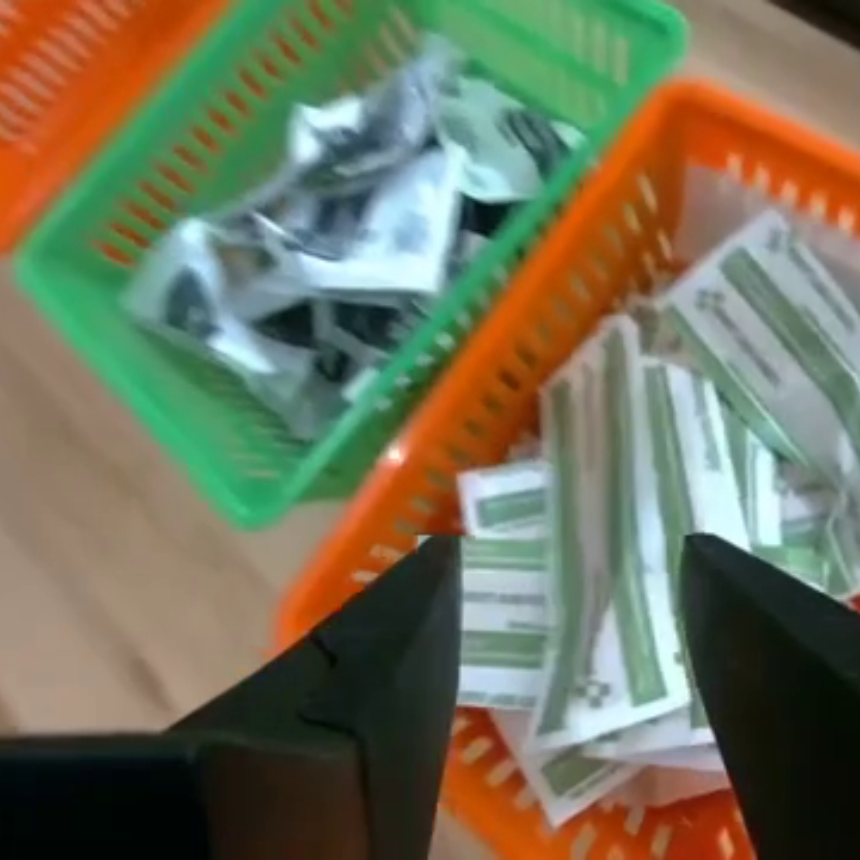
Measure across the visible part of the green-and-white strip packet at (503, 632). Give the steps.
Physical size ≈ 3.3 cm
Opposite edges: (501, 708), (506, 541)
Apparent size = √((506 − 501)² + (708 − 541)²) = 167 px
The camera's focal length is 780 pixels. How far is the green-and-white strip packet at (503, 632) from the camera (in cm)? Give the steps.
Depth = focal length × physical size / apparent size = 780 × 3.3 / 167 = 15.4 cm
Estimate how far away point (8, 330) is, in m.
0.276
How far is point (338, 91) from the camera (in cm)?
24.1
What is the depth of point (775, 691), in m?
0.077
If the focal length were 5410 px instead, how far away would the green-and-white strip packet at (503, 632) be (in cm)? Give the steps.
Depth = focal length × physical size / apparent size = 5410 × 3.3 / 167 = 106.9 cm
